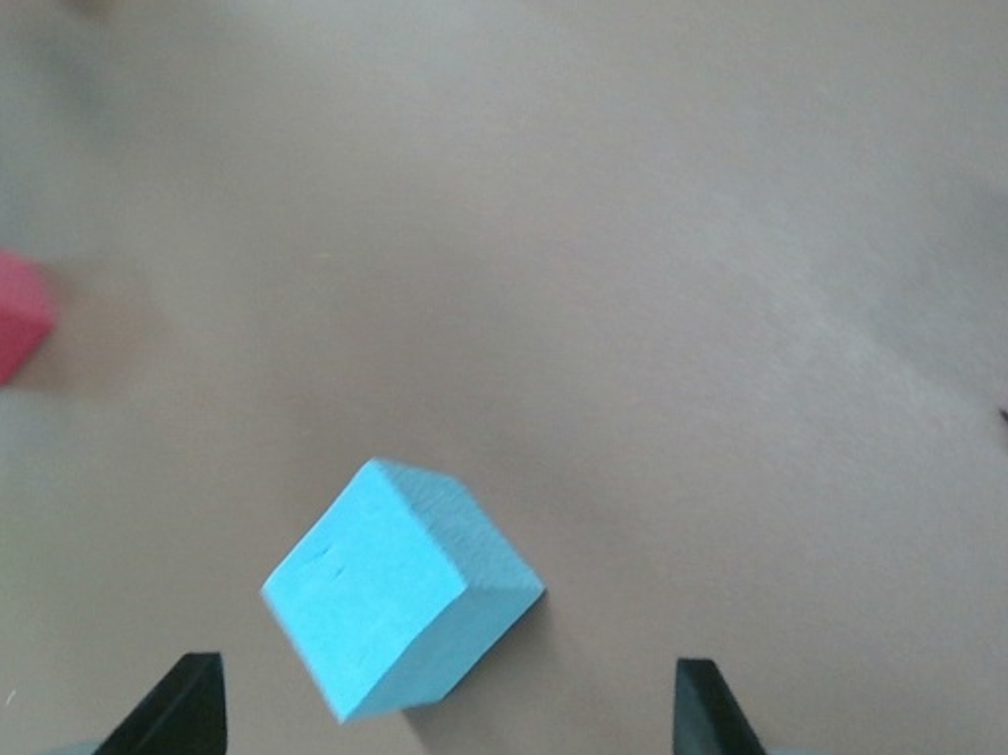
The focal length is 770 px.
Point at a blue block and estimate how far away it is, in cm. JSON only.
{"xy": [404, 586], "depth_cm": 24.2}
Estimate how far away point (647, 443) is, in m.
0.28
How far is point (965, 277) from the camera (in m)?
0.24
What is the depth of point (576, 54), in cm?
33.1
